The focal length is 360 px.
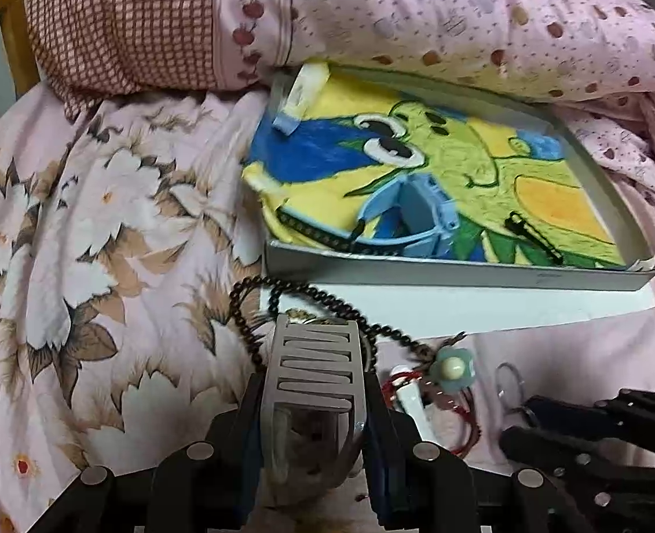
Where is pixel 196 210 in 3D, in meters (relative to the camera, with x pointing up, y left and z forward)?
(0.038, 0.087, 0.225)

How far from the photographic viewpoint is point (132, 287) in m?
0.180

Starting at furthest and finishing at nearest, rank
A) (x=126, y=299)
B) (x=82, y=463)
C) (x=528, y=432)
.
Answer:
1. (x=126, y=299)
2. (x=528, y=432)
3. (x=82, y=463)

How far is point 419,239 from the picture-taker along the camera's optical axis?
195mm

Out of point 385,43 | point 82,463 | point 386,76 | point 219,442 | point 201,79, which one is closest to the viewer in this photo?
point 219,442

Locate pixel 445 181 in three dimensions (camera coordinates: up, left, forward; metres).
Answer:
(0.072, -0.099, 0.282)

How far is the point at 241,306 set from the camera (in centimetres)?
18.8

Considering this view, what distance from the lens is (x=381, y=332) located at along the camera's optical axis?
0.186 meters

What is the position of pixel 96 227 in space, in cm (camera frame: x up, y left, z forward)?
(2.9, 15.5, 20.3)

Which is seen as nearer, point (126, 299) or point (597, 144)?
point (126, 299)

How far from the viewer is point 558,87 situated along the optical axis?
0.938 ft

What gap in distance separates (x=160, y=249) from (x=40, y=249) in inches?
3.23

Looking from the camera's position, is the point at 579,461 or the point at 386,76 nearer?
the point at 579,461

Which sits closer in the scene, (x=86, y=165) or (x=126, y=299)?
(x=126, y=299)

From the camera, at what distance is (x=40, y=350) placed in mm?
128

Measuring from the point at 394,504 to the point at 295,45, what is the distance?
1.059 feet

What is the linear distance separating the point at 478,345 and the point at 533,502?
145 mm

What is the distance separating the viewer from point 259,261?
0.701 ft

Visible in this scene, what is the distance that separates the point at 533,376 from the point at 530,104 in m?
0.343

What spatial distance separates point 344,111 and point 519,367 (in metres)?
0.274

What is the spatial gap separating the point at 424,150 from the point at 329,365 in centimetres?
26.0

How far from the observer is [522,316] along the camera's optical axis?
209 mm

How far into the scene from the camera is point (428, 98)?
35.3cm
